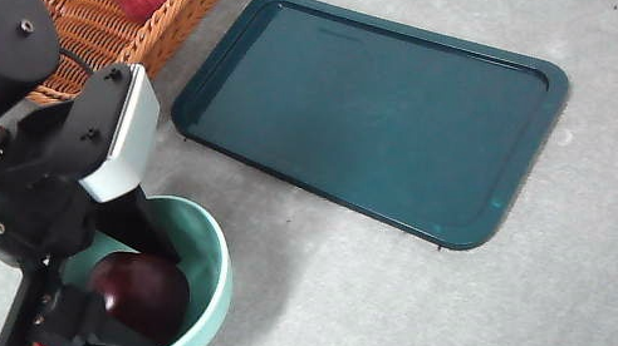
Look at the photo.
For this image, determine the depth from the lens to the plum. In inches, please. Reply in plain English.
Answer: The camera sees the plum at a depth of 12.8 inches.
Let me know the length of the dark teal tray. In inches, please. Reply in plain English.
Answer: Physically, the dark teal tray is about 10.8 inches in length.
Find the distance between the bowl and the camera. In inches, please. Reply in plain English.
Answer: From where the picture was taken, the bowl is about 14.5 inches away.
